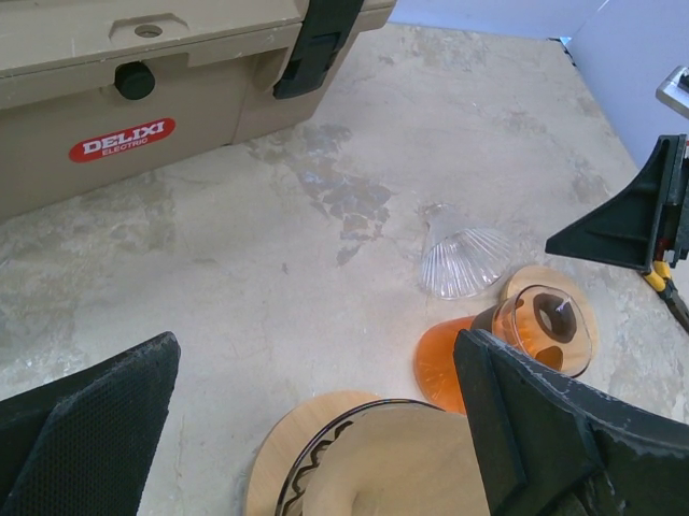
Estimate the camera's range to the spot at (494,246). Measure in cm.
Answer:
Roughly 53.0 centimeters.
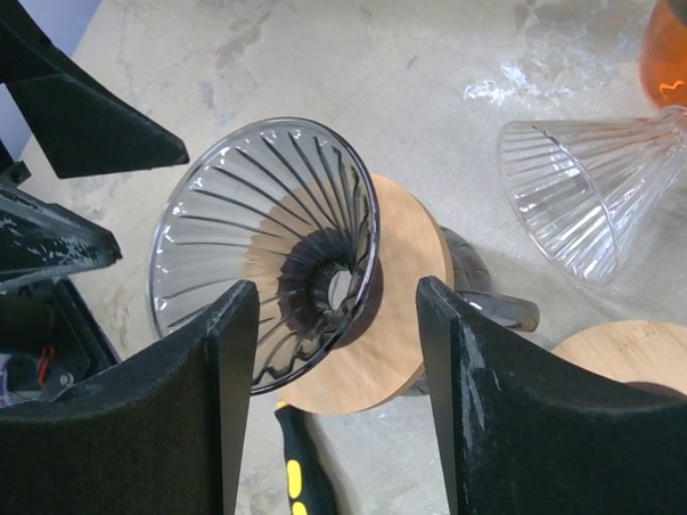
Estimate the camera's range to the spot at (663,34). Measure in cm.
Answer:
Roughly 23.6 centimeters.
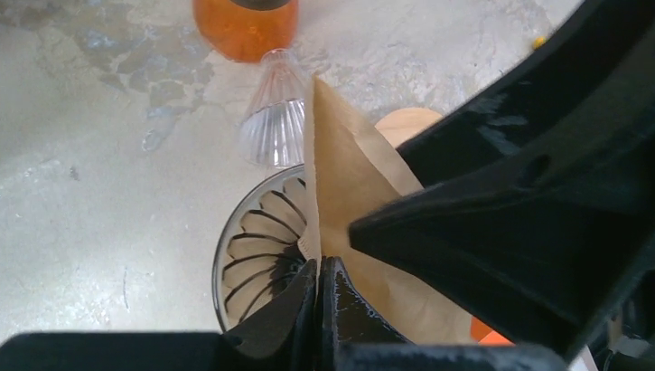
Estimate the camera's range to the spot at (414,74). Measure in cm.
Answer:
Roughly 39.8 centimeters.
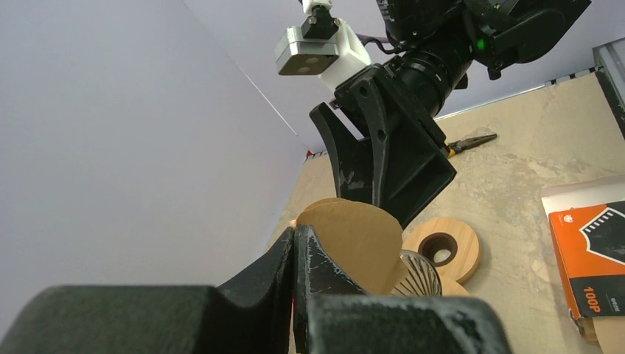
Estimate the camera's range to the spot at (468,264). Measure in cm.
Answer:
Roughly 44.4 centimeters.
